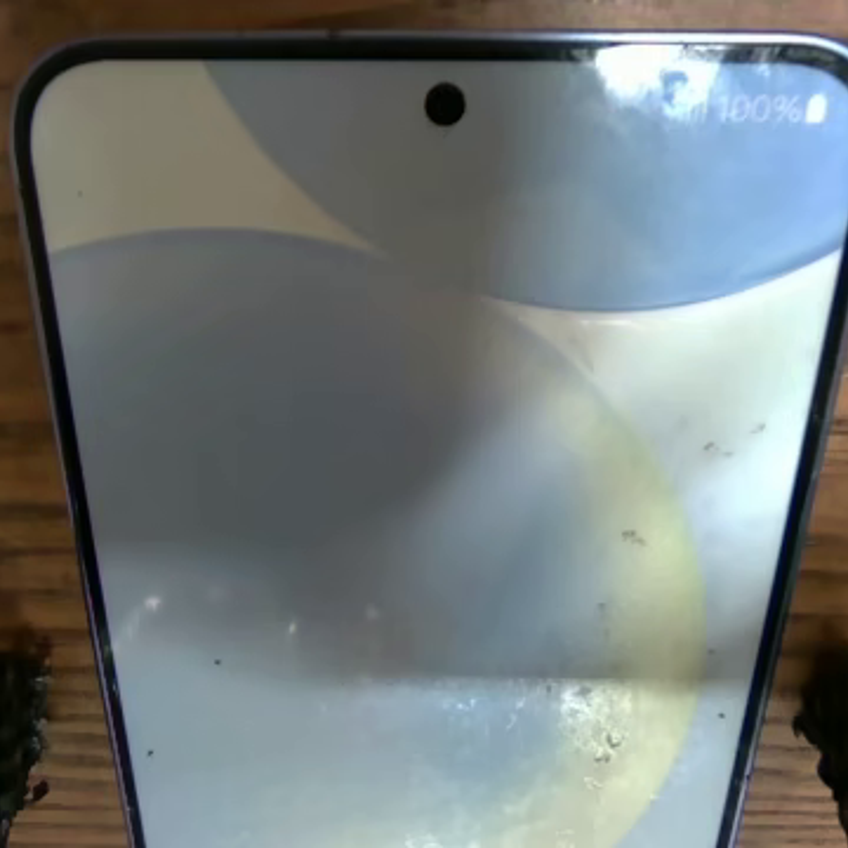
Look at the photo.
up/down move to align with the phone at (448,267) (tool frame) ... up: 5.2 centimetres
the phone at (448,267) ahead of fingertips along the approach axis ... 0.6 centimetres
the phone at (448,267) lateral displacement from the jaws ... right: 0.5 centimetres
